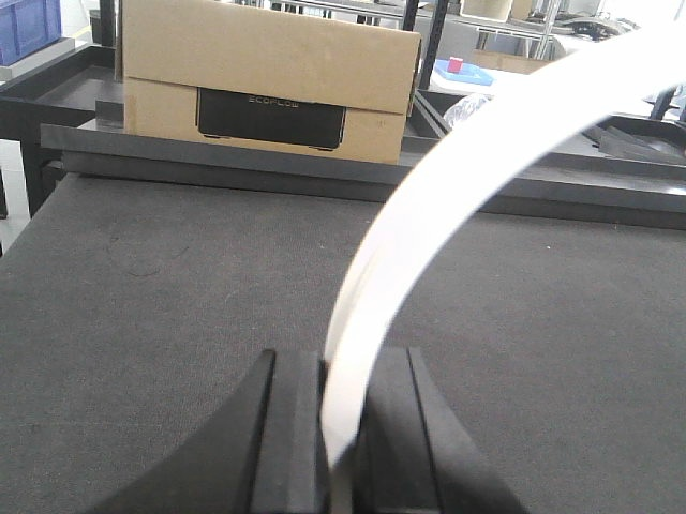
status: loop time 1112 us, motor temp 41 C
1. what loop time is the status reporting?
The loop time is 1112 us.
2. How big is the depth gap between the cardboard box at (268,76) and the slim white curved PVC pipe at (450,182)? Roughly is fine.
About 0.75 m.
3. the surface at (243,389) further from lens than the surface at (193,144)
Return a boolean.
False
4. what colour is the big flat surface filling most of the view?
It's dark grey.
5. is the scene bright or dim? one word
Bright
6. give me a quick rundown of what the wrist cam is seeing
A white curved tube-like piece sweeps up from the dark gripper at the bottom towards the top right, over a mostly empty dark work surface. Behind it there's a long brown cardboard box with a black EcoFlow panel, and some assorted clutter further back.
